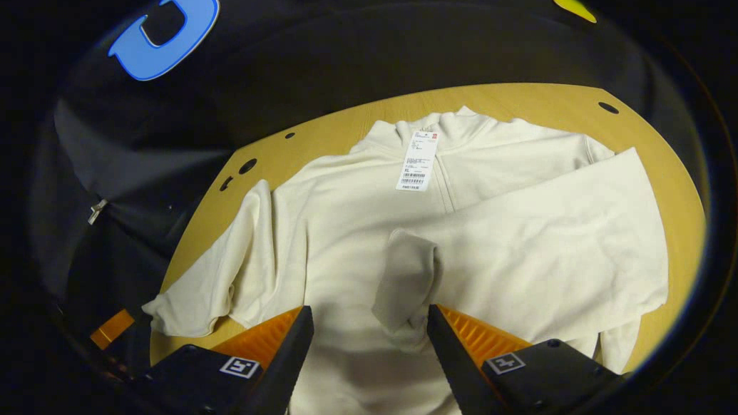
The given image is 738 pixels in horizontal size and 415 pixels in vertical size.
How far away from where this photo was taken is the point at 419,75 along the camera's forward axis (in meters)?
0.39

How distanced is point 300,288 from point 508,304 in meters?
0.19

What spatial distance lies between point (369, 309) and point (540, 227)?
173mm

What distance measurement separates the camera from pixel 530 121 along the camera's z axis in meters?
0.27

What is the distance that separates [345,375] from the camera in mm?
138

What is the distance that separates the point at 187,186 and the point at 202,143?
17.8cm

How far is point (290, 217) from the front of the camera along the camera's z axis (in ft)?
0.94

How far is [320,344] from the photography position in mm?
167

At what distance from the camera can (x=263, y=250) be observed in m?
0.26

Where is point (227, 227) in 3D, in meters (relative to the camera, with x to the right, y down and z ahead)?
(-0.243, 0.037, 0.339)

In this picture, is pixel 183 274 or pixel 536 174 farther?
pixel 183 274

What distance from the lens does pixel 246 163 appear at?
1.556 ft

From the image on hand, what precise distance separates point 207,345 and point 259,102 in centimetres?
52.2

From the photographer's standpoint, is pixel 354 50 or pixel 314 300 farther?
pixel 354 50

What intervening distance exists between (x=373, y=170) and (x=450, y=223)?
0.437ft

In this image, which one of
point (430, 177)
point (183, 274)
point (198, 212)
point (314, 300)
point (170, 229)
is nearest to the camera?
point (314, 300)

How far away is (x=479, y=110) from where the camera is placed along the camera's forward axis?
330mm

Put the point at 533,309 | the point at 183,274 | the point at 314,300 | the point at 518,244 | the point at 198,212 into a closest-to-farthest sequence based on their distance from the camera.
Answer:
the point at 533,309 → the point at 518,244 → the point at 314,300 → the point at 183,274 → the point at 198,212

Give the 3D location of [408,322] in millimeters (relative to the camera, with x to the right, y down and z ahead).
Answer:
(32, 102, 157)

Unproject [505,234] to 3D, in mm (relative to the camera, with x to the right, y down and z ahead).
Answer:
(119, 26, 172)

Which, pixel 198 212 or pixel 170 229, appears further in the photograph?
pixel 170 229

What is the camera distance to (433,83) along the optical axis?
16.00 inches

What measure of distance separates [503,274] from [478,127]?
22.7 cm
